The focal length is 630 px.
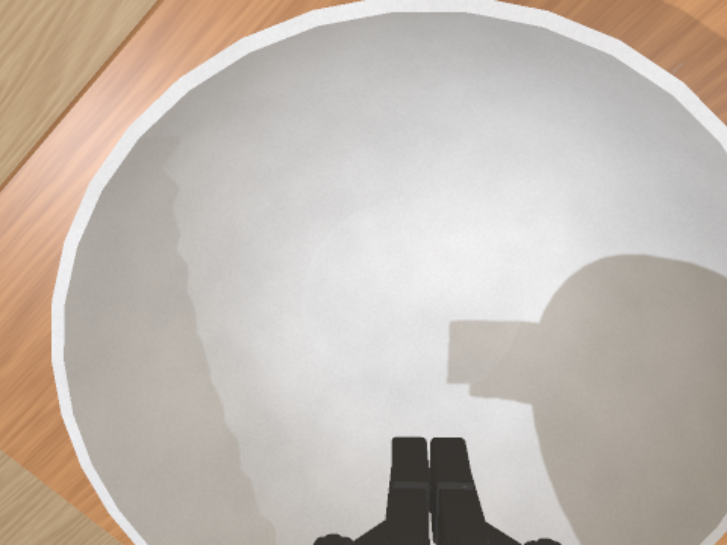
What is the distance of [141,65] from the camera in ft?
0.611

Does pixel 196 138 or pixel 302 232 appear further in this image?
pixel 302 232

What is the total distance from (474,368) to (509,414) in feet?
0.063

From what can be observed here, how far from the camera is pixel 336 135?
17.4 cm

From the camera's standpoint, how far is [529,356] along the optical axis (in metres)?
0.205

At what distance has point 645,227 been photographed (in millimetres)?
167

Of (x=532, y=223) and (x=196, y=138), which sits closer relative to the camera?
(x=196, y=138)

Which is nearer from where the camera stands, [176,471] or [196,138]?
[196,138]

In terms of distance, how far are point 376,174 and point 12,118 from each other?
3.429ft

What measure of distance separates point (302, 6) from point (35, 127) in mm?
1014

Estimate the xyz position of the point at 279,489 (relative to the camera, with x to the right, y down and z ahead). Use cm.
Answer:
(-2.7, 7.0, 20.2)

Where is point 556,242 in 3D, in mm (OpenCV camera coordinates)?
(59, -9, 190)

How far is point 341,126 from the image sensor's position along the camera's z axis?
0.561 feet

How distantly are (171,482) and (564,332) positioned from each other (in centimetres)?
12.8

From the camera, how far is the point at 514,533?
0.196m

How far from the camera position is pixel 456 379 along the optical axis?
0.691 feet

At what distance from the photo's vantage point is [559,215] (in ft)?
0.603
